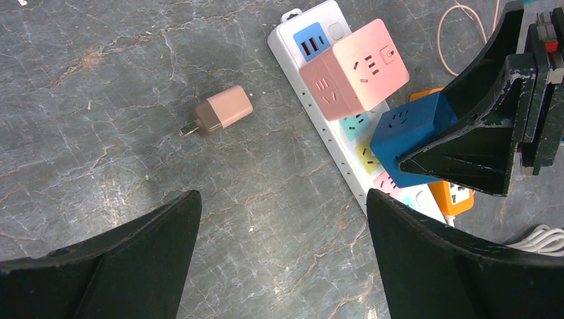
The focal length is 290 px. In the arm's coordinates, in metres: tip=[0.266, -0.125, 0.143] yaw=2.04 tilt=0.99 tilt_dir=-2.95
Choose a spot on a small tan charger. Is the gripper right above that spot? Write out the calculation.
Small tan charger: pixel (224, 107)
Spot straight below the gripper: (229, 186)
Error right in the picture ≈ -0.014 m
Error up in the picture ≈ 0.064 m
Picture right, in the arm's axes = (cos(yaw), sin(yaw)) = (cos(2.04), sin(2.04)) = (-0.452, 0.892)
Picture up, in the arm's axes = (-sin(yaw), cos(yaw)) = (-0.892, -0.452)
Move = error right * picture right + error up * picture up = -0.014 * (-0.452, 0.892) + 0.064 * (-0.892, -0.452) = (-0.051, -0.041) m
New position = tip + move = (0.266, -0.125) + (-0.051, -0.041) = (0.215, -0.166) m
Distance to move = sqrt((-0.051)^2 + (-0.041)^2) = 0.065 m
Lined up (within 0.02 m)? 0.065 >= 0.02, so no
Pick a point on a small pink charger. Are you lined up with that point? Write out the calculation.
Small pink charger: pixel (353, 76)
Spot straight below the gripper: (229, 186)
Error right in the picture ≈ 0.077 m
Error up in the picture ≈ 0.088 m
Picture right, in the arm's axes = (cos(yaw), sin(yaw)) = (cos(2.04), sin(2.04)) = (-0.452, 0.892)
Picture up, in the arm's axes = (-sin(yaw), cos(yaw)) = (-0.892, -0.452)
Move = error right * picture right + error up * picture up = 0.077 * (-0.452, 0.892) + 0.088 * (-0.892, -0.452) = (-0.113, 0.029) m
New position = tip + move = (0.266, -0.125) + (-0.113, 0.029) = (0.153, -0.096) m
Distance to move = sqrt((-0.113)^2 + 0.029^2) = 0.117 m
Lined up (within 0.02 m)? 0.117 >= 0.02, so no
